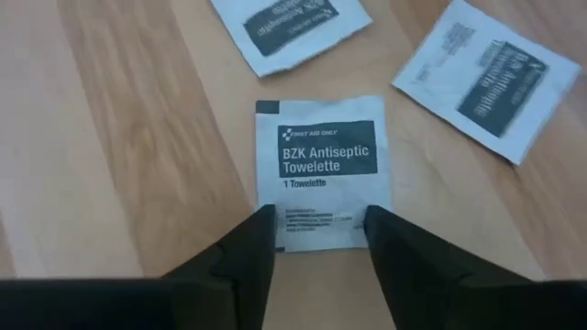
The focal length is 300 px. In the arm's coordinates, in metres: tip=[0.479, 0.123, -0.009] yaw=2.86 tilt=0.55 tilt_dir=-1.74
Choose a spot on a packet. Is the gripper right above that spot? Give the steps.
Packet: pixel (323, 150)
Going straight down, the gripper lands at: (324, 216)
Offset right in the image ≈ -0.001 m
Offset up in the image ≈ 0.025 m
Image right, in the arm's axes = (cos(yaw), sin(yaw)) = (cos(2.86), sin(2.86)) = (-0.961, 0.278)
Image up, in the arm's axes = (-sin(yaw), cos(yaw)) = (-0.278, -0.961)
Move = offset right × image right + offset up × image up = -0.001 × (-0.961, 0.278) + 0.025 × (-0.278, -0.961) = (-0.006, -0.024) m
Target = tip + move = (0.479, 0.123) + (-0.006, -0.024) = (0.473, 0.099) m
Distance to move = √((-0.006)² + (-0.024)²) = 0.025 m
Lined up (within 0.02 m)? 0.025 ≥ 0.02, so no
